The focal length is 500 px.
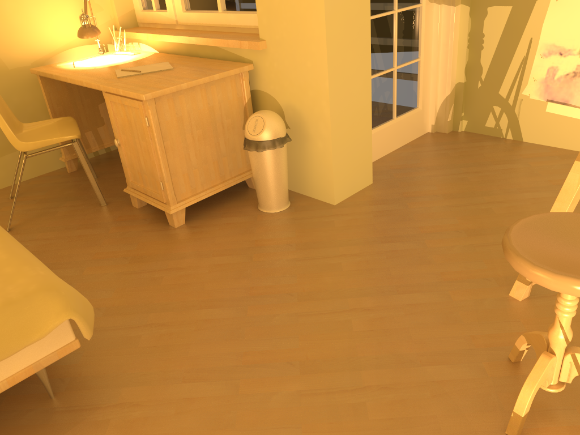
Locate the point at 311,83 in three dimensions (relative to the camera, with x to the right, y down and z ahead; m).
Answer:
(0.11, -0.66, 2.49)

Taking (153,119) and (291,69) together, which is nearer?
(153,119)

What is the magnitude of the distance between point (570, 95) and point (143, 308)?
1731mm

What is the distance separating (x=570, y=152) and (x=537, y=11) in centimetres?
86

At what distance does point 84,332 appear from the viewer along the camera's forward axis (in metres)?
1.52

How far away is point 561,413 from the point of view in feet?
4.75

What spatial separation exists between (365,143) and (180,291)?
1303mm

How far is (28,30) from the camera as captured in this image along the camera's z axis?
322 cm

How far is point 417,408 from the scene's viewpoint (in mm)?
1511

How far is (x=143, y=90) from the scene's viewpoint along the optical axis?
2.37 m

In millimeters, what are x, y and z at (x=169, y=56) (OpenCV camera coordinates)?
(-755, -1006, 3136)

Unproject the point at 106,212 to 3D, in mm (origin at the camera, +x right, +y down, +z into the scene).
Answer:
(-1060, -31, 2906)

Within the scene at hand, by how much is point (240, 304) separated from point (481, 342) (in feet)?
3.00

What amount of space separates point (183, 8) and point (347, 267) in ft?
6.77

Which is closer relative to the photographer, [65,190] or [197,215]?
[197,215]

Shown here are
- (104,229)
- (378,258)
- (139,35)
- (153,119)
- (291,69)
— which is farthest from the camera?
(139,35)

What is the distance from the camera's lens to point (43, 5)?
128 inches

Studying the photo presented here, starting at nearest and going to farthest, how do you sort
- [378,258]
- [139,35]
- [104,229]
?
[378,258] < [104,229] < [139,35]

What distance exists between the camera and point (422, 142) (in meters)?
3.43

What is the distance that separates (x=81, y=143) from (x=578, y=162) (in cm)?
283

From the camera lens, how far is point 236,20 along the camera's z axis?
113 inches

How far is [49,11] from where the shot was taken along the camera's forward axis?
3280 millimetres
